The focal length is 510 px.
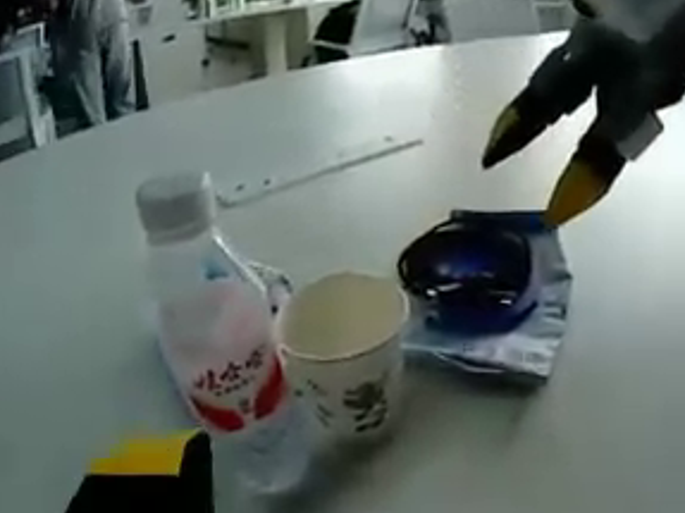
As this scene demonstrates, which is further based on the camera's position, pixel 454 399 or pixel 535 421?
pixel 454 399

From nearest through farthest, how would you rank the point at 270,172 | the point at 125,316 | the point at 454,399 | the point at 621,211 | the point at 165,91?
the point at 454,399
the point at 125,316
the point at 621,211
the point at 270,172
the point at 165,91

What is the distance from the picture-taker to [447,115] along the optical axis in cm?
78.3

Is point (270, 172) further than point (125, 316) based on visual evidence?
Yes

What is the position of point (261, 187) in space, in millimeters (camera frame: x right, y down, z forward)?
(-100, -81, 607)

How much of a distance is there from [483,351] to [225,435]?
17.3cm

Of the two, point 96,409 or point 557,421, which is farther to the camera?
point 96,409

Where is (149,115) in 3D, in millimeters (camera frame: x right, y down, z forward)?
(-411, -272, 962)

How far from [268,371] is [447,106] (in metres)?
0.70

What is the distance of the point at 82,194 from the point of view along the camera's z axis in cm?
65.7

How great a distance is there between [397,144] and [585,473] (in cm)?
52.6

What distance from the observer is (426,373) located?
1.075 ft

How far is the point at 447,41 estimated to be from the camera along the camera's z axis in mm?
1564

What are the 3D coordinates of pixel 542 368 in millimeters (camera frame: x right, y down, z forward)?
(122, 72, 293)

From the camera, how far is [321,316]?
0.938ft

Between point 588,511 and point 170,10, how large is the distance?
5.75 m

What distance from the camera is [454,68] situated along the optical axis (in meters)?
1.07

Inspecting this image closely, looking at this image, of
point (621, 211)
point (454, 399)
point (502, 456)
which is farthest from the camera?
point (621, 211)

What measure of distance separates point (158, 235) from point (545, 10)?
109.02 inches

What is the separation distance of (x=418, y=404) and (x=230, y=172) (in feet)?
1.47

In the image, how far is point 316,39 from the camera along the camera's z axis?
8.926 ft

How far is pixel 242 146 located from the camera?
738 millimetres

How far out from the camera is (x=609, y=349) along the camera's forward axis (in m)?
0.32
